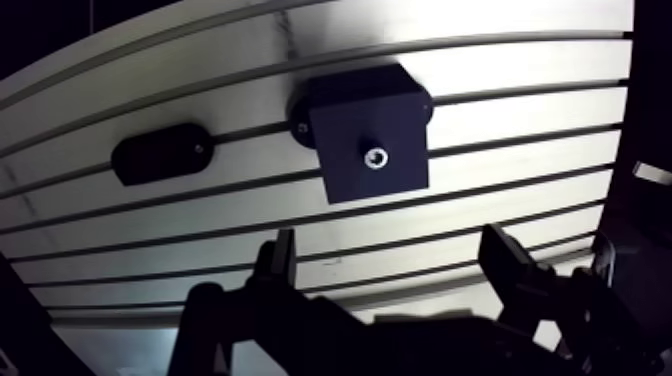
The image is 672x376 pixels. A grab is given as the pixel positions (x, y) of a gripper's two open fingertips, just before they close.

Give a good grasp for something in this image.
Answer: [[152, 123], [171, 181]]

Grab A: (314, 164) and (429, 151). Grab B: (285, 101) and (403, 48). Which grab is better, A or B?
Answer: A

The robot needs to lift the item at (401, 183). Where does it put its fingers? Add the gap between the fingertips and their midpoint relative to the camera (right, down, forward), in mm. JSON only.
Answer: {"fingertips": [[307, 147], [430, 126]], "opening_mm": 90, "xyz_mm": [34, -39, 270]}

